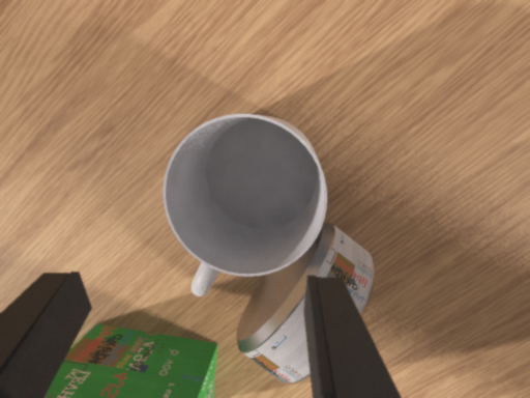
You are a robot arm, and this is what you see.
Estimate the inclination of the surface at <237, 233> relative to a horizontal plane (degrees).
90 degrees.
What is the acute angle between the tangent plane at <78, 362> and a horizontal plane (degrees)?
90 degrees.
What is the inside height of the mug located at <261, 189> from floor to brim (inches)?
2.7 inches.
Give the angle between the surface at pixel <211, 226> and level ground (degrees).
90 degrees.
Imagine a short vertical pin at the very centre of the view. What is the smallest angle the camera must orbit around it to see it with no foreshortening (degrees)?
76 degrees.
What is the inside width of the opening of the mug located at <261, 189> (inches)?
2.9 inches.
